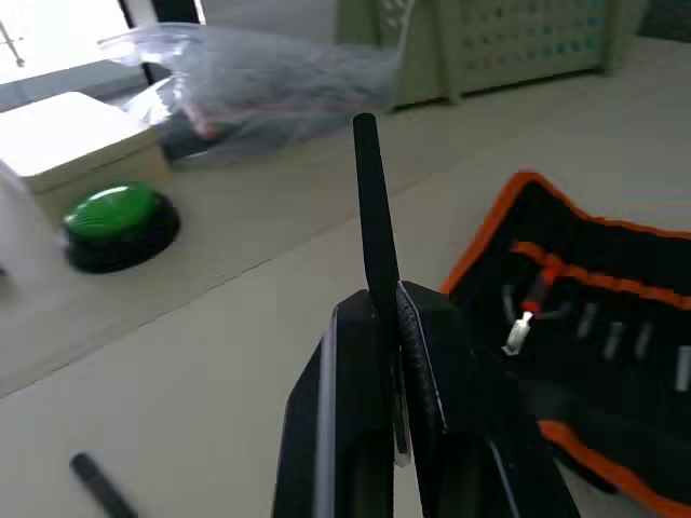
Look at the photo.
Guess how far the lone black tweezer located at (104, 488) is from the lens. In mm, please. 176 millimeters.
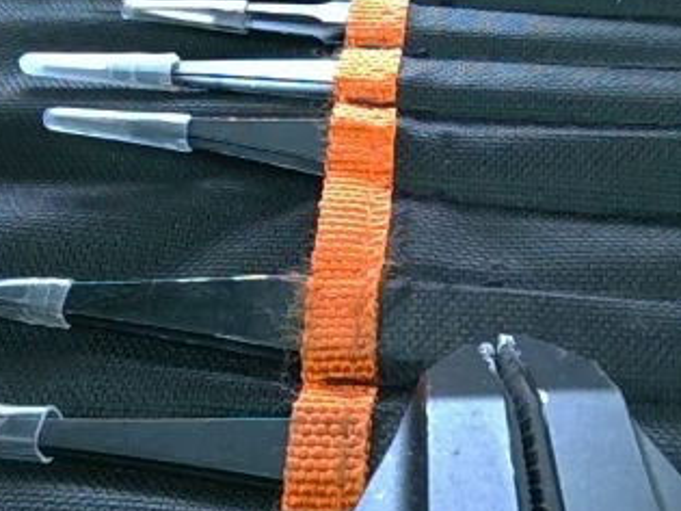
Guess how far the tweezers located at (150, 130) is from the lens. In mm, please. 136 millimeters.
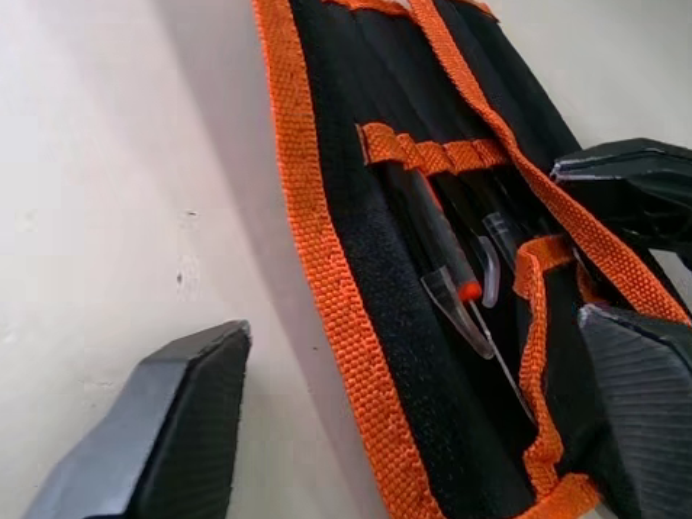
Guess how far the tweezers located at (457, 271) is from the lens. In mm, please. 139 millimeters.
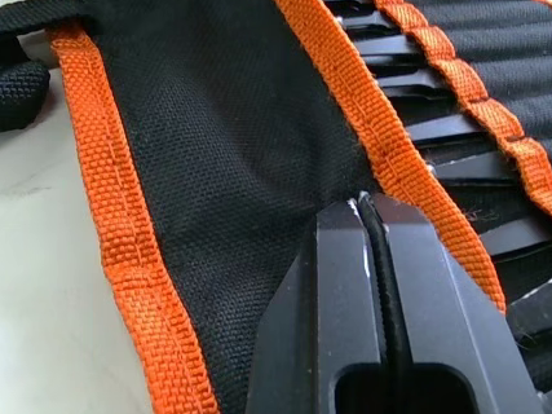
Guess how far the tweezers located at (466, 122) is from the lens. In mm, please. 128 millimeters.
